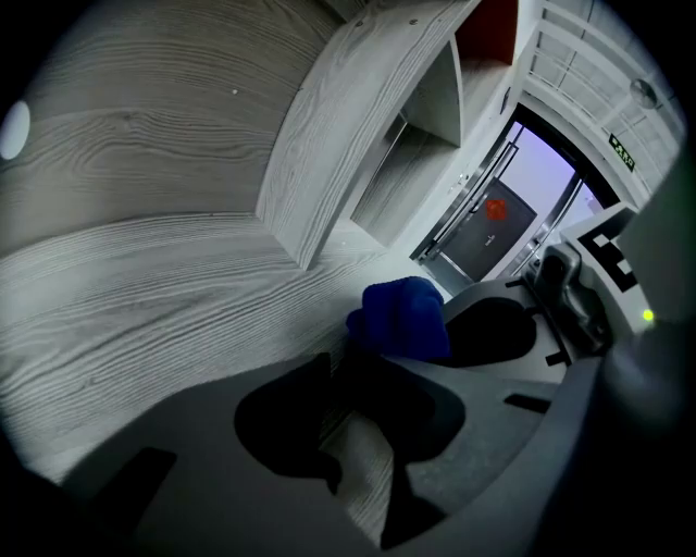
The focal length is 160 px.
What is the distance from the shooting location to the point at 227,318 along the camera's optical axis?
0.316 feet

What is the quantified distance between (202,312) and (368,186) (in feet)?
1.299

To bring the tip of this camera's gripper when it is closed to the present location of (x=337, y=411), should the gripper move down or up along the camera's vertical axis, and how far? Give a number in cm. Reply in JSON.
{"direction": "down", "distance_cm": 3.9}

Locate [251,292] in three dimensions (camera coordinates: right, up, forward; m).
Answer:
(-0.076, -0.011, 0.121)

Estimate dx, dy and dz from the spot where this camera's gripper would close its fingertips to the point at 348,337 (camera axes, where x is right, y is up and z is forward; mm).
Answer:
(-6, 2, 27)

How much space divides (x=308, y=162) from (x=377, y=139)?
0.229 ft

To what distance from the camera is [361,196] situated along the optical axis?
14.88 inches

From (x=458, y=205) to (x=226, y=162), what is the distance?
2.178 meters

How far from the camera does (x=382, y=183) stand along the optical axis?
0.342 meters

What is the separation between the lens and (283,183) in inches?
6.38

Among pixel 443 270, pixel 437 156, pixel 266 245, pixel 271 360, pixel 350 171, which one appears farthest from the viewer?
pixel 443 270

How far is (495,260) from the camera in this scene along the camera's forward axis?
1780 mm

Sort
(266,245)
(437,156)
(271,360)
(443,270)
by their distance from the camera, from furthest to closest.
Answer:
(443,270), (437,156), (266,245), (271,360)

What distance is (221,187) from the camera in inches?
5.99

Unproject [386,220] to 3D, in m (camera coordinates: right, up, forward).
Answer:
(0.092, 0.134, 0.359)

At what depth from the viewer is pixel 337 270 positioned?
20.5cm

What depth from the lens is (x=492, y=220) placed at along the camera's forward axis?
5.597 feet

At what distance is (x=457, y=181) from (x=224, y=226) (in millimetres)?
1705

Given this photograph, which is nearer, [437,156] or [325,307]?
[325,307]

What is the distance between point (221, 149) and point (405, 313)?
24.1cm

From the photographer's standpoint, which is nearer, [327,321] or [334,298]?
[327,321]

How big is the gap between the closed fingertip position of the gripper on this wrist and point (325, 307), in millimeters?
55

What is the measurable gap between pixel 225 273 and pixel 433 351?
0.545 feet

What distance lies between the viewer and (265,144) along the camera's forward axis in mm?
152

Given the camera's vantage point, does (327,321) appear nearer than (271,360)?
No

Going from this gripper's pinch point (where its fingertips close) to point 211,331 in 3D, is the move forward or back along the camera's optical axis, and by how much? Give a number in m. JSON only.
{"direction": "back", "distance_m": 0.026}

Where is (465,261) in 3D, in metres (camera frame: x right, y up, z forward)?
(1.691, 0.238, 2.023)
